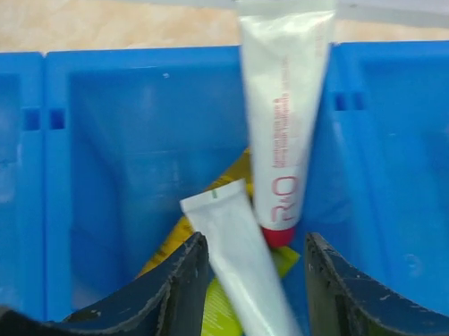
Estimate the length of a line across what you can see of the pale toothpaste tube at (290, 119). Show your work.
True size ≈ 13.0 cm
Endpoints: (286, 0), (295, 224)
Size in pixels = √((295 − 286)² + (224 − 0)²) = 224 px
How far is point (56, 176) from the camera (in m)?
0.17
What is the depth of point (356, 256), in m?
0.19
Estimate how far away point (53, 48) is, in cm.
31.2
